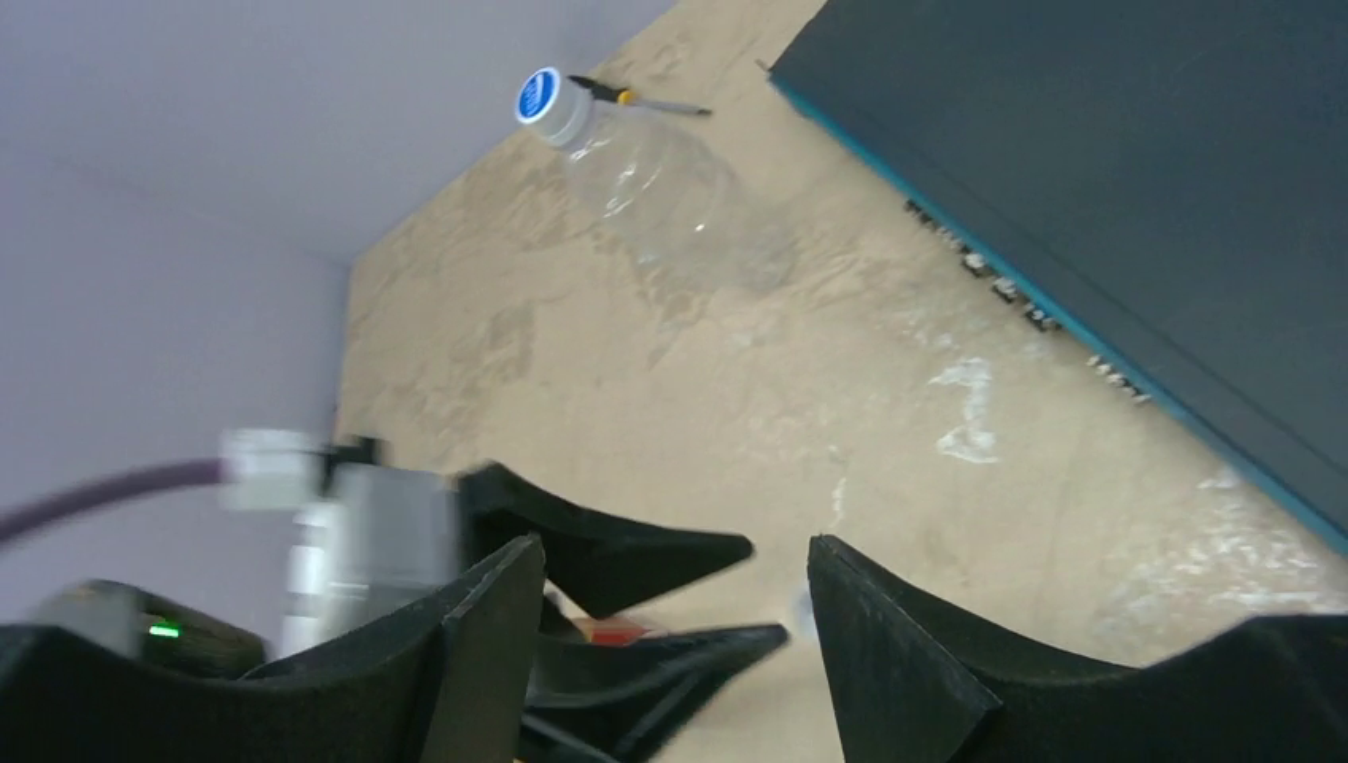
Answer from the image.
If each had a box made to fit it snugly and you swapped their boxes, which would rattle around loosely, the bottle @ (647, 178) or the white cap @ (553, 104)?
the white cap
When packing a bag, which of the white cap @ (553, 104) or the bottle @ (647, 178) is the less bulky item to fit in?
the white cap
